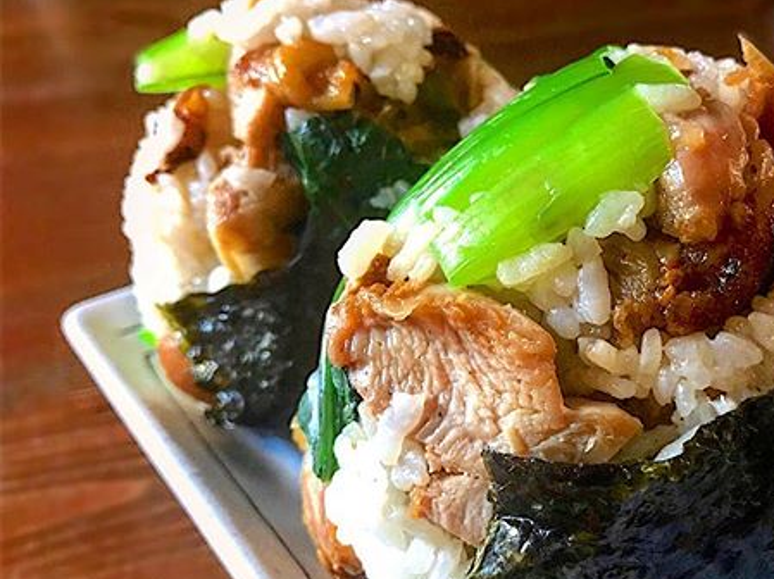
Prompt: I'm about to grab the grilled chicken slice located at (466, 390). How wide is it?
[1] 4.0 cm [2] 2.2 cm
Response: 1

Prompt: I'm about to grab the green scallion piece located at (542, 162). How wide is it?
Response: 1.7 cm

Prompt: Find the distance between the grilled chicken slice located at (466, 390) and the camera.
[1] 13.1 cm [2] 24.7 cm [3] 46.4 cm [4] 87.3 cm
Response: 2

